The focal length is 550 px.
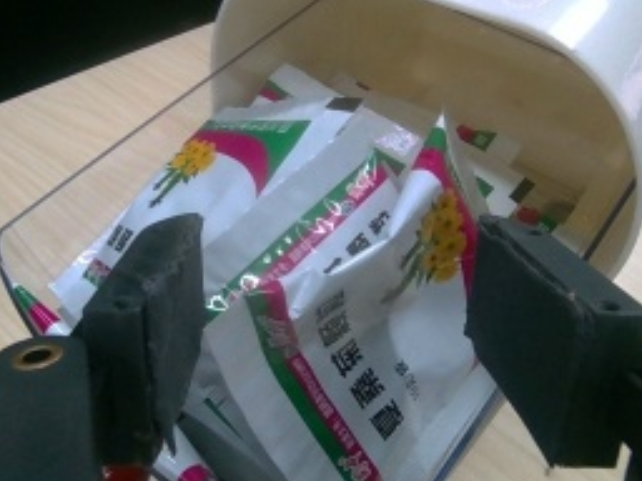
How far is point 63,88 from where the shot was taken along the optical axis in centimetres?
42.7

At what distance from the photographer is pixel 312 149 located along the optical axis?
0.424 feet

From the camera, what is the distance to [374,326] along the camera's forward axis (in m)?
0.120

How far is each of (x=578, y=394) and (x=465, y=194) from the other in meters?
0.063

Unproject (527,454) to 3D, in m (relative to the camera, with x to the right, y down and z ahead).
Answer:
(0.099, 0.103, 0.274)

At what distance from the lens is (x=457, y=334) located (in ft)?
0.438

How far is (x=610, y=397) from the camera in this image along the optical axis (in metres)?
0.074

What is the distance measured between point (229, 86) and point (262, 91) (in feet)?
0.051

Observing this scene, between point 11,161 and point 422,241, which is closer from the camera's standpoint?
point 422,241

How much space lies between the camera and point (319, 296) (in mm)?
101

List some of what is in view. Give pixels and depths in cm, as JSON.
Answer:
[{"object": "upright sachet", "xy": [359, 329], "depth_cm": 11.7}, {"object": "white container", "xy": [560, 28], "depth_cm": 11.2}]

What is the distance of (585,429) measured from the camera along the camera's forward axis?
0.076 metres

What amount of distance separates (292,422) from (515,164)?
142 millimetres

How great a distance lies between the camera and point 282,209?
0.395ft

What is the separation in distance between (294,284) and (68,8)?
0.810 meters

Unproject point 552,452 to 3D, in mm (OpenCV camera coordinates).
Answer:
(32, 29, 78)

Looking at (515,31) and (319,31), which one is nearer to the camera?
(515,31)

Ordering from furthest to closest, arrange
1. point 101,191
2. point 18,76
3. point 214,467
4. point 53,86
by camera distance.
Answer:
point 18,76
point 53,86
point 101,191
point 214,467
